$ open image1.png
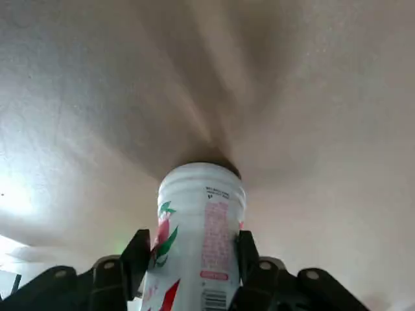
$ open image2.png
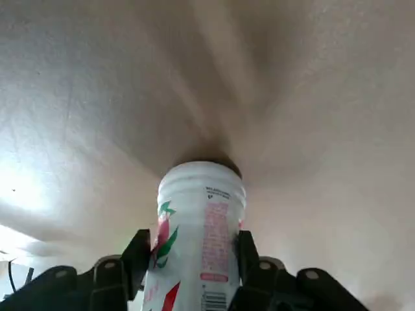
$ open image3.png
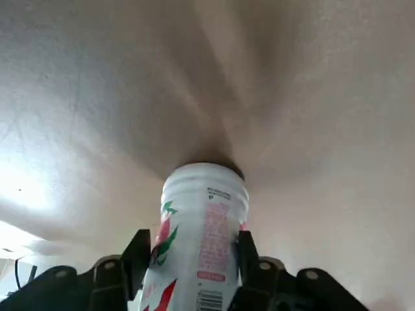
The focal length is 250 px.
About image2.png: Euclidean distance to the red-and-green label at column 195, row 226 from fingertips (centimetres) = 3
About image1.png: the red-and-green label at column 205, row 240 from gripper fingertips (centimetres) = 2
